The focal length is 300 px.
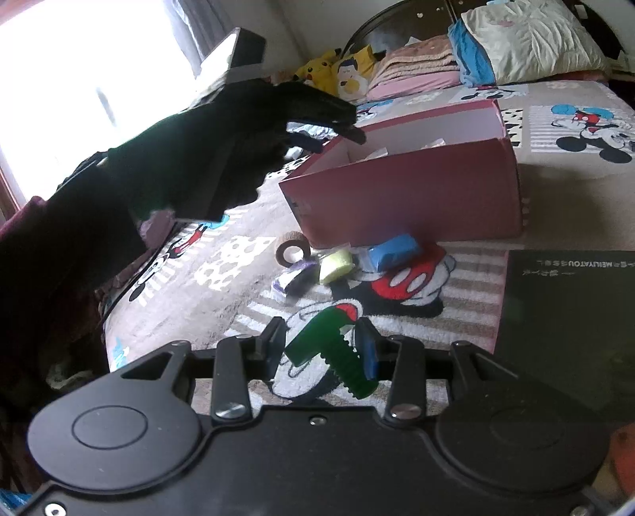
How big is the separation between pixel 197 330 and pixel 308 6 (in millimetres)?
2296

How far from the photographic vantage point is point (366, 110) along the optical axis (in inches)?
47.77

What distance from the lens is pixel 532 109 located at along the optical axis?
20.34 inches

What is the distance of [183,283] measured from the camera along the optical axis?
51.1 centimetres

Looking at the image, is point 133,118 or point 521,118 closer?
point 521,118

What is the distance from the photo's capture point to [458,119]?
0.373 m

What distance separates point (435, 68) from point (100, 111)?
168.6 centimetres

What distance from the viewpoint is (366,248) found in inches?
14.06

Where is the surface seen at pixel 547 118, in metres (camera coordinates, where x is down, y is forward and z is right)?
(-0.305, 0.452, 0.504)

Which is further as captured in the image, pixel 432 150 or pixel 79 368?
pixel 79 368

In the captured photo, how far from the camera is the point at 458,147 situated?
0.231 meters

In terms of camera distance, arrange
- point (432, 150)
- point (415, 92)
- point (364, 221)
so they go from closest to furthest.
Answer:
point (432, 150), point (364, 221), point (415, 92)

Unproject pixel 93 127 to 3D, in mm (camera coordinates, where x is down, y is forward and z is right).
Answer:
(-672, 1092, -1171)

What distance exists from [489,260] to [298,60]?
2255 millimetres

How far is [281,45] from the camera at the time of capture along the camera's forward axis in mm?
1777

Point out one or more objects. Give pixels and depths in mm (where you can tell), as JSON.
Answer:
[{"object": "green toy bolt", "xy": [331, 349], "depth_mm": 120}, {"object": "black board", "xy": [572, 317]}, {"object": "blue packet", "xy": [393, 247], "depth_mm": 302}, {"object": "yellow packet", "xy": [336, 267], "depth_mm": 324}, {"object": "tape roll", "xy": [292, 249], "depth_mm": 396}]

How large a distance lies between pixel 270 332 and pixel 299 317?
199 millimetres

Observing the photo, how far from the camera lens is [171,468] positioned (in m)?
0.037
